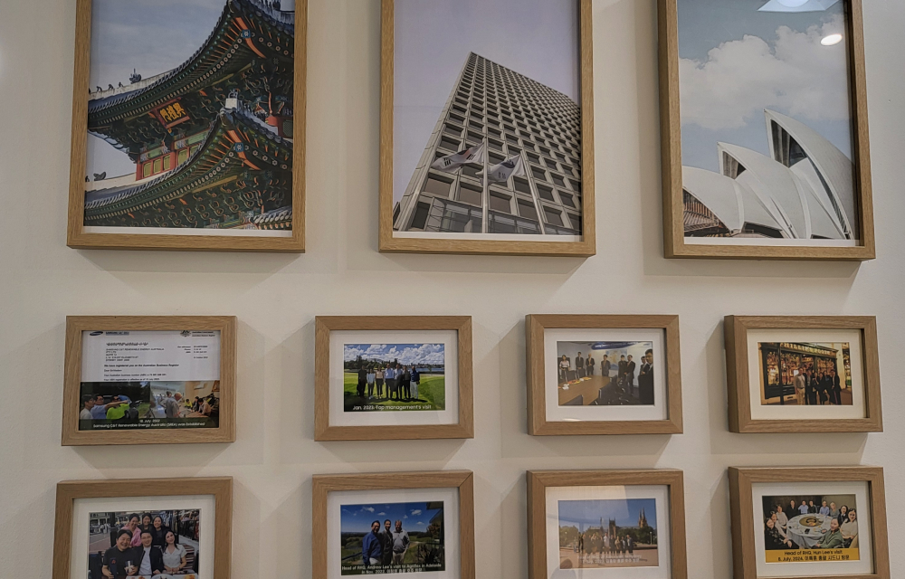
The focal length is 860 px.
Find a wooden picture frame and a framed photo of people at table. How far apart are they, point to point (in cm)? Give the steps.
Wooden picture frame: pixel (148, 325), depth ~ 125.5 cm
Framed photo of people at table: pixel (149, 379), depth ~ 125.9 cm
Gap across the image ~ 8.0 cm
Depth gap = 125.9 - 125.5 = 0.4 cm
Straight-line distance = sqrt(gap across the image**2 + depth gap**2) = sqrt(8.0**2 + 0.4**2) = 8.0 cm
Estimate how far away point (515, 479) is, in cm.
132.2
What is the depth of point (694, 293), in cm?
137.8
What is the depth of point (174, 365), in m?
1.26
